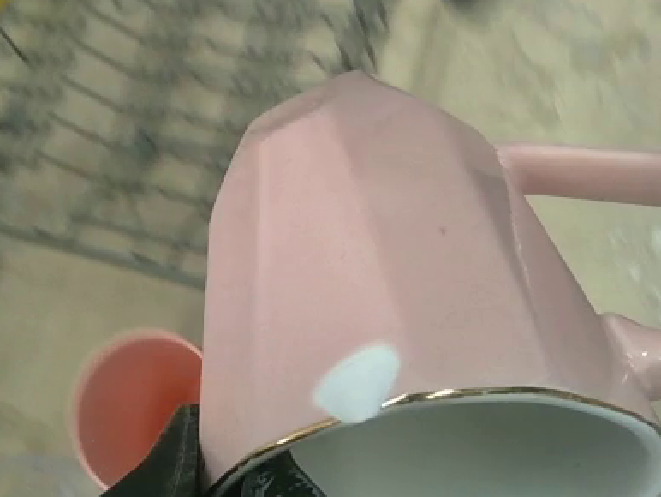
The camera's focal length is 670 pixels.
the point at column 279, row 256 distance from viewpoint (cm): 12.4
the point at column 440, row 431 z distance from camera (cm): 16.0
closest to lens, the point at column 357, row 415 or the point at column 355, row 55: point at column 357, row 415
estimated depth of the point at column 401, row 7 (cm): 48.8
